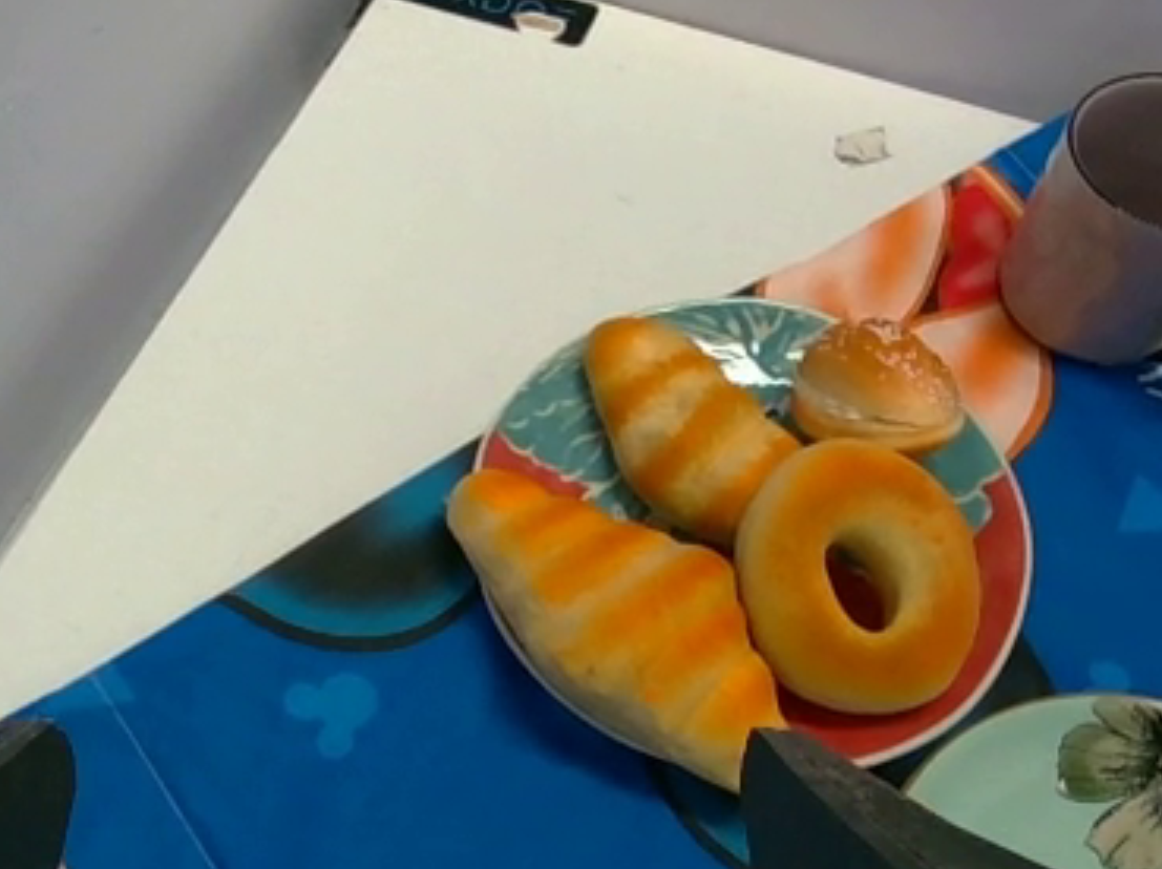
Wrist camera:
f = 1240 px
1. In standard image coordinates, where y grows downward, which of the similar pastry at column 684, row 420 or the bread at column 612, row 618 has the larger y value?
The bread.
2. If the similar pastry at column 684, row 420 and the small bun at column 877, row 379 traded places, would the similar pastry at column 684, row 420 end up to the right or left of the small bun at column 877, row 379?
Right.
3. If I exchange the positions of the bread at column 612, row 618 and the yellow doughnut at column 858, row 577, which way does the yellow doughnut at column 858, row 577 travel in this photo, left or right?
Left.
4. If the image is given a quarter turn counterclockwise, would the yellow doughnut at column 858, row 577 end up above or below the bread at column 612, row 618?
Above.
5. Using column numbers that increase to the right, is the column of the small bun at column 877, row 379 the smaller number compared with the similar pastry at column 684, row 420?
No.
